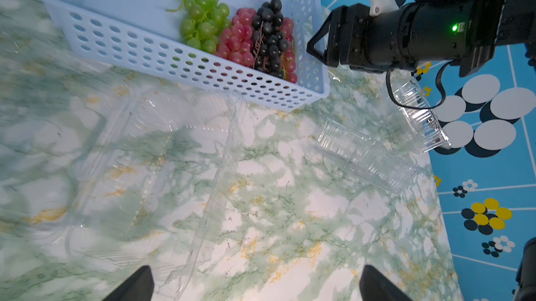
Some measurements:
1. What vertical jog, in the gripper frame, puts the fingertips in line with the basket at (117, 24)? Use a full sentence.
The TCP, moving up or down in the end effector's frame to center on the basket at (117, 24), needs to go 102 millimetres up.
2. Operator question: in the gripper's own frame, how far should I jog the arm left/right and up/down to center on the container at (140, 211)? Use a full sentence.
The in-plane displacement from the gripper axis to the container at (140, 211) amounts to 128 millimetres left and 73 millimetres down.
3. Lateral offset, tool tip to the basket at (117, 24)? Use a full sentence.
The left/right gap between the gripper fingers and the basket at (117, 24) measures 128 millimetres left.
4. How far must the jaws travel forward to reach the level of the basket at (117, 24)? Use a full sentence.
The axial distance from the jaws to the basket at (117, 24) is 169 millimetres.
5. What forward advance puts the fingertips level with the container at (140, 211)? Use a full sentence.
The axial distance from the jaws to the container at (140, 211) is 128 millimetres.
